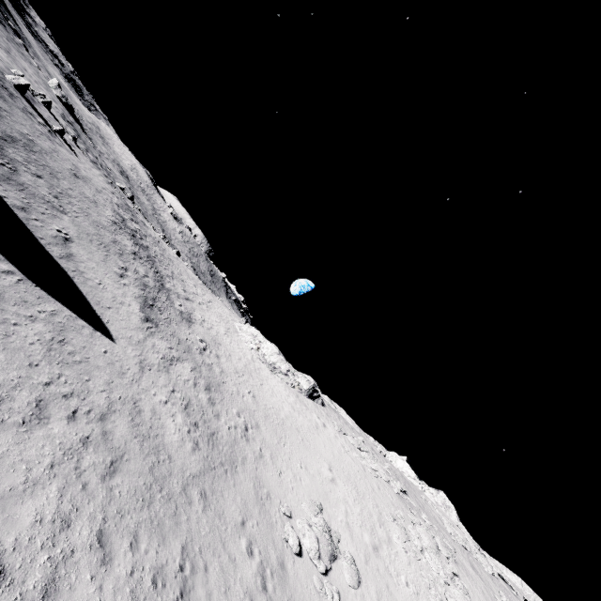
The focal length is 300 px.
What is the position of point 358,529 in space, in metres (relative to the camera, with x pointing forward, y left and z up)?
(19.48, -3.74, -14.83)

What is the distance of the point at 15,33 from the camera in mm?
75312

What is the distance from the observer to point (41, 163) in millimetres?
19750

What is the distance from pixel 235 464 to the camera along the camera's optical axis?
15484 millimetres

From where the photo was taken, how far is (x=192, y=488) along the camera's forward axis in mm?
11727

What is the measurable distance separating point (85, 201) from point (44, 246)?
10811 mm

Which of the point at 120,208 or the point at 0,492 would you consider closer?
the point at 0,492

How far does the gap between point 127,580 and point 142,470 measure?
3.42m

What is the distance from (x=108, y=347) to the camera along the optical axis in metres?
13.5

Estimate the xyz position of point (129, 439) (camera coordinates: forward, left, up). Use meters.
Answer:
(10.74, 6.13, -4.99)

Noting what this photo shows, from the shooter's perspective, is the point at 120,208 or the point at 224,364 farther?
the point at 120,208

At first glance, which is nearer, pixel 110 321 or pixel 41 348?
pixel 41 348

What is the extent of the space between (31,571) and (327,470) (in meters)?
20.3

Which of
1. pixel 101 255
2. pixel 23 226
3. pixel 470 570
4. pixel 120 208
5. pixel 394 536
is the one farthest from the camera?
pixel 120 208

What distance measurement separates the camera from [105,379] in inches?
469

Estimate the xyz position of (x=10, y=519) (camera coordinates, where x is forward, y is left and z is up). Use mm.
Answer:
(6133, 5912, -4475)

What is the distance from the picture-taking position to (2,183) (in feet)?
47.3

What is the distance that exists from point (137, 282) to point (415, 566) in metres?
27.4

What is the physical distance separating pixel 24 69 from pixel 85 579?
70.7m

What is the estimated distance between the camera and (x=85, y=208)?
867 inches

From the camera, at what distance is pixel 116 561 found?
7.33 m

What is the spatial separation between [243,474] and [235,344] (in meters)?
19.5

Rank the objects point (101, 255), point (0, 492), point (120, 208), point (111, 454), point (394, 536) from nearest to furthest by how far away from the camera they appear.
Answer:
point (0, 492), point (111, 454), point (101, 255), point (394, 536), point (120, 208)
